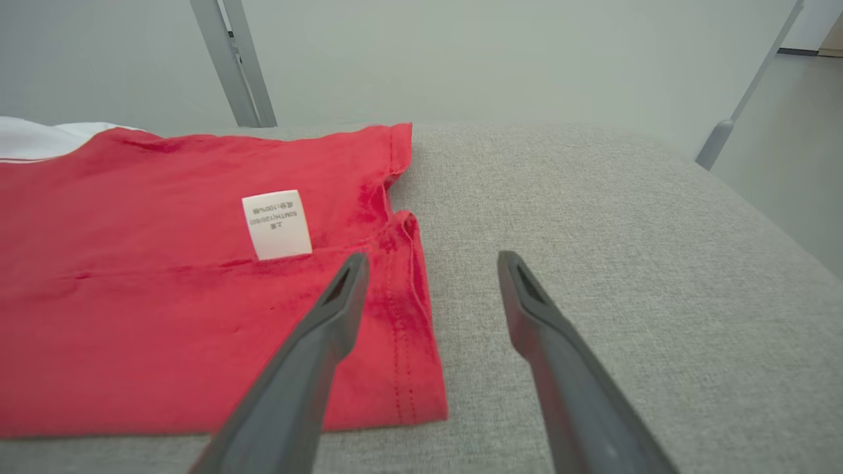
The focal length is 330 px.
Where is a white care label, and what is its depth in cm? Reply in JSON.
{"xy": [273, 209], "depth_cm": 15.6}
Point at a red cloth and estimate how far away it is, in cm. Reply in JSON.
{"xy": [150, 316], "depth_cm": 14.6}
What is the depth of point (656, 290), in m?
0.17
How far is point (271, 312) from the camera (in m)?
0.15
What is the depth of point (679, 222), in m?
0.22
